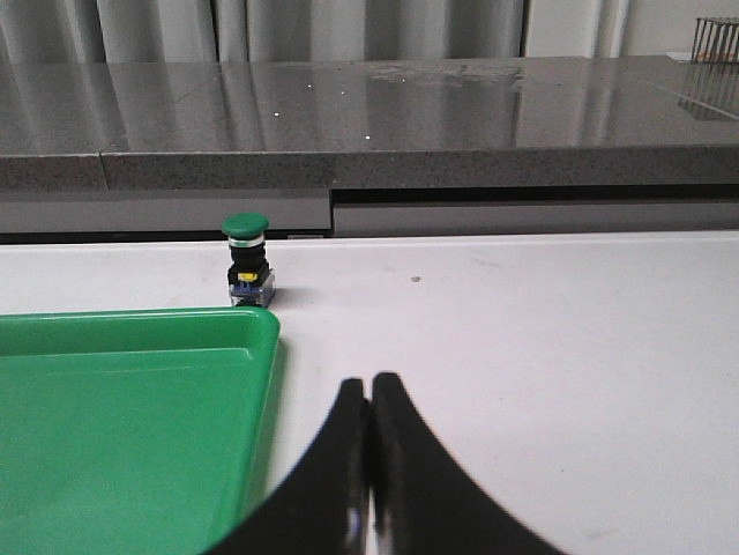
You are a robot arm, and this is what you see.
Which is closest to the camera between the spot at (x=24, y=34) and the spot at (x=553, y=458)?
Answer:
the spot at (x=553, y=458)
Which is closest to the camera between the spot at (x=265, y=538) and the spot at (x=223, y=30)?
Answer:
the spot at (x=265, y=538)
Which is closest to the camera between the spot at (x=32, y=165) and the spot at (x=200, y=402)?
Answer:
the spot at (x=200, y=402)
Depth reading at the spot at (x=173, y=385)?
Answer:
39.7 cm
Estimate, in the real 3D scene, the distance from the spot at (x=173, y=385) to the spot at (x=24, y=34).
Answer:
105.5 cm
